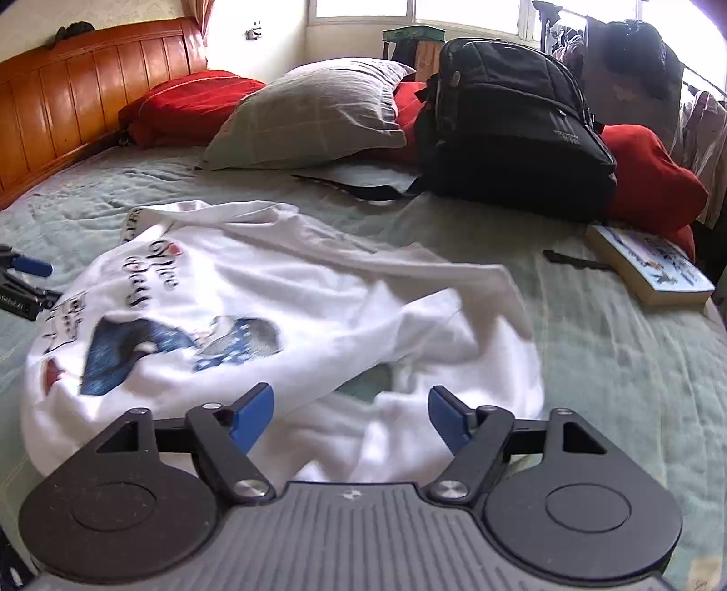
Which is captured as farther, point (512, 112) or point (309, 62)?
point (309, 62)

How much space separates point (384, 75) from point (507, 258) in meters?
0.709

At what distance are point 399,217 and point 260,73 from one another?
2.059 m

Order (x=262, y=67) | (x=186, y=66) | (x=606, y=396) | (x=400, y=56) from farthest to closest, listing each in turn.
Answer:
1. (x=262, y=67)
2. (x=400, y=56)
3. (x=186, y=66)
4. (x=606, y=396)

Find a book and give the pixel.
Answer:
[650,268]

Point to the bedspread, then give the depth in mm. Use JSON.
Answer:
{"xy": [614, 355], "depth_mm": 273}

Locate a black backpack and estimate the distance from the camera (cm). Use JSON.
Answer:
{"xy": [514, 127], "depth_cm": 38.6}

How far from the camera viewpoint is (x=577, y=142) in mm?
360

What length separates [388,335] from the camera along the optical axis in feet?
0.778

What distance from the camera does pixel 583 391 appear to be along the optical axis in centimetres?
23.9

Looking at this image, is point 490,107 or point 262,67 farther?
point 262,67

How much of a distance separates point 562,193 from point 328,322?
1.387 ft

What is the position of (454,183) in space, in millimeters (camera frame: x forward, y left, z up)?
(489, -159, 204)

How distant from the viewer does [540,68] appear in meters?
0.424

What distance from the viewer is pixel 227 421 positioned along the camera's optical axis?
0.099 m

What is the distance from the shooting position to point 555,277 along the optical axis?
0.364 m

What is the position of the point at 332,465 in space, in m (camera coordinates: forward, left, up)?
(0.194, 0.013, -0.094)

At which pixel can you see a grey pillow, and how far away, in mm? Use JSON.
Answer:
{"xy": [314, 114], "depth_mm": 571}

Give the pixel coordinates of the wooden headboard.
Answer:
(68, 96)

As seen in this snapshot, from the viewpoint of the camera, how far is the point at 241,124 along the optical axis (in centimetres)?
61.6

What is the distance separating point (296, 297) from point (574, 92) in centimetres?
59.9

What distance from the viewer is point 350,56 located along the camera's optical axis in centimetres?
192.1
